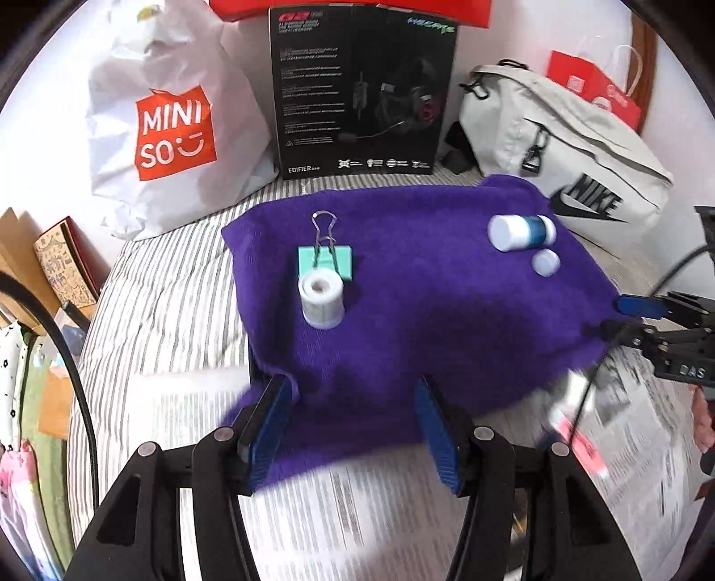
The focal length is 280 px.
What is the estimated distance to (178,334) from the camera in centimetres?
19.1

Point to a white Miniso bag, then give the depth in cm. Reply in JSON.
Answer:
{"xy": [170, 130], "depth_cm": 16.1}

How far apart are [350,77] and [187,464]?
34.3 centimetres

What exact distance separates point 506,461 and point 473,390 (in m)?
0.113

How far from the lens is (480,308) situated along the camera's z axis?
20.5 centimetres

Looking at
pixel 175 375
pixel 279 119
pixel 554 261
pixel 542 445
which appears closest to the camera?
pixel 542 445

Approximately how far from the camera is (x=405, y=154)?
31.4 centimetres

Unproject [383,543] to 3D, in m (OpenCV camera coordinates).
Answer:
(0.017, 0.132, 0.114)

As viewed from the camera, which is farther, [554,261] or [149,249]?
[149,249]

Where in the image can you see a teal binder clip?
[325,264]

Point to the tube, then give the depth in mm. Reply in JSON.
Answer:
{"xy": [520, 231], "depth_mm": 223}

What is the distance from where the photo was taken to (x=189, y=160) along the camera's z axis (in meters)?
0.195

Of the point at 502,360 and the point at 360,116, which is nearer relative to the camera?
the point at 502,360

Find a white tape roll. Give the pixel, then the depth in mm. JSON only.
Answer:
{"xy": [321, 301], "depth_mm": 171}

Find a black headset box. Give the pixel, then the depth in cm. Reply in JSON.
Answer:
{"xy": [362, 90], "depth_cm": 23.5}

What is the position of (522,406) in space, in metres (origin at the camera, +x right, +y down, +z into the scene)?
(0.121, 0.069, 0.162)

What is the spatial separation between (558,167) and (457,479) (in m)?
0.361

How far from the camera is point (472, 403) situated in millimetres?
161

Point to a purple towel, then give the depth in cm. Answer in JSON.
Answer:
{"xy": [425, 313], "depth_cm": 20.1}

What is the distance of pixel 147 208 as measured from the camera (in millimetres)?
220

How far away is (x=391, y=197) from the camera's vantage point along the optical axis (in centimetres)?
24.7

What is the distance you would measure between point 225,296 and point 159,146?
15.9cm

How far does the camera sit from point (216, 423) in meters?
0.151
